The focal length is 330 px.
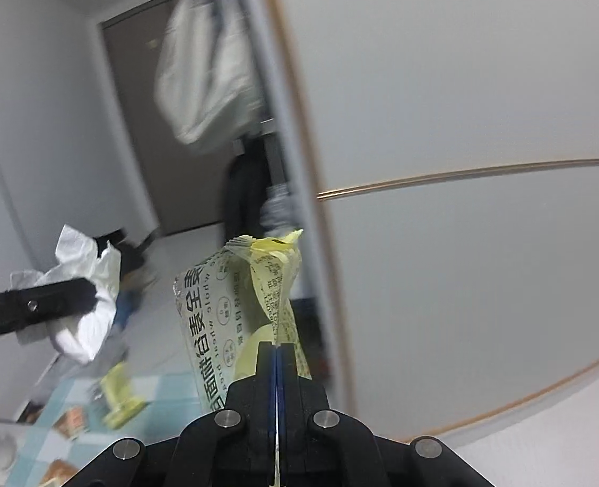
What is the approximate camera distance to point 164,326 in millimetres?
1366

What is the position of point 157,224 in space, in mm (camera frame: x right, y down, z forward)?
(-1192, -174, 2566)

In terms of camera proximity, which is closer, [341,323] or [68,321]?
[68,321]

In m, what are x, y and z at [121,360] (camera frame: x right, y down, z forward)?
(-0.723, 0.471, 1.128)

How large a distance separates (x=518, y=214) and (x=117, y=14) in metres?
2.887

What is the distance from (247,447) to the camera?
0.068 metres

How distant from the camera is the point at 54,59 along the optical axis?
1395 mm

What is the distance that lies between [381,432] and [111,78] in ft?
9.134

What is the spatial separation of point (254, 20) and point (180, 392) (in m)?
0.519

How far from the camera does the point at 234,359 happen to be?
0.140 metres

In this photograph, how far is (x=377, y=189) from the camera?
0.356 metres

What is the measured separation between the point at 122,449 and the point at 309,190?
31.7 centimetres

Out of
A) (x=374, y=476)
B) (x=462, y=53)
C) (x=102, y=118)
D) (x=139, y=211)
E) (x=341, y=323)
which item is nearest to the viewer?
(x=374, y=476)

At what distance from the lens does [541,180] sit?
355mm

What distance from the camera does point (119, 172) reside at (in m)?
2.181

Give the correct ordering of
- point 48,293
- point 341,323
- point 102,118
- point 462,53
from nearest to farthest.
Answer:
1. point 48,293
2. point 462,53
3. point 341,323
4. point 102,118

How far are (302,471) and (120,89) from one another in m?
2.784

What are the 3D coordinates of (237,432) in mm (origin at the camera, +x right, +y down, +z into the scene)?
(-15, 46, 70)

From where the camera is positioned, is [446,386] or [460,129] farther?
[446,386]

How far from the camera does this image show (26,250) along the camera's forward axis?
43.44 inches

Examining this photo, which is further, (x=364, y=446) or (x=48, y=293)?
(x=48, y=293)

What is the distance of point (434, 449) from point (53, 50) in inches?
96.83

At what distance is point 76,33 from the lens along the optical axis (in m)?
1.628
